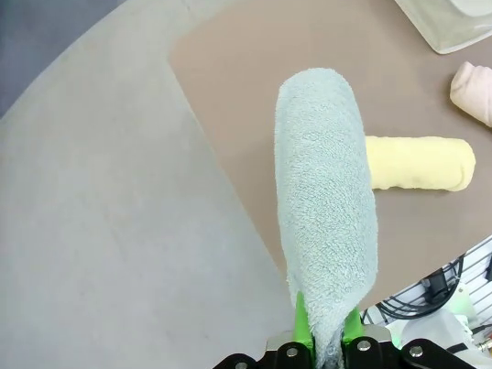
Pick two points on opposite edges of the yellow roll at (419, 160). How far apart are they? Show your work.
Actual size ≈ 7.7 cm
Edges: (419, 189), (420, 137)
Apparent size = sqrt((420 - 419)^2 + (189 - 137)^2) = 52 px
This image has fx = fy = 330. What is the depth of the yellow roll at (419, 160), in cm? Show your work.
Depth = focal length * actual size / apparent size = 330 * 7.7 / 52 = 48.9 cm
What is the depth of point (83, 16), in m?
1.454
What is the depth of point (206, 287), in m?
1.500
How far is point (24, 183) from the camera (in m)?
1.548
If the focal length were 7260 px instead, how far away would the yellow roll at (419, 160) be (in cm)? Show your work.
Depth = focal length * actual size / apparent size = 7260 * 7.7 / 52 = 1075.0 cm
